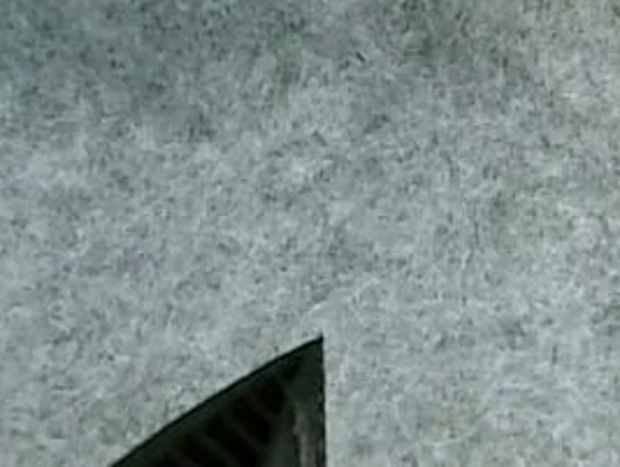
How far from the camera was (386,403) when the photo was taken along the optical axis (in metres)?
0.169

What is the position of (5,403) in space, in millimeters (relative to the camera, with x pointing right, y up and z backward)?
(-47, -26, -166)

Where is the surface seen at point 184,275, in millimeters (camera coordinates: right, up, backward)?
(-19, -6, -164)

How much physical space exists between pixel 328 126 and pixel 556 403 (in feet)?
0.191

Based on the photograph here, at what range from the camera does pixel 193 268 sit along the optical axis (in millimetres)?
164

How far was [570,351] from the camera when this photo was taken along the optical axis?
6.62 inches

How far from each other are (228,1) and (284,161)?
0.025 m

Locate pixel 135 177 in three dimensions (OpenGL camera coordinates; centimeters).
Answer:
(-2.6, 0.8, -16.0)

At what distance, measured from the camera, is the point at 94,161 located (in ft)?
0.523

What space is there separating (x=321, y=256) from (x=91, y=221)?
35 millimetres

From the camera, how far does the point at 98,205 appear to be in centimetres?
16.1

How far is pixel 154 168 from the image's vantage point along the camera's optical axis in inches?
6.30

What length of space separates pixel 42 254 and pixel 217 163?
3.0cm

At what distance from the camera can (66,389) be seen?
0.166m

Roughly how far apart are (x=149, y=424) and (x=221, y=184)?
40 mm

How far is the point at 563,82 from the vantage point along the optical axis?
0.160m

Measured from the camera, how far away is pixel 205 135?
0.522ft

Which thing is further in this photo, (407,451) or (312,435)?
(407,451)
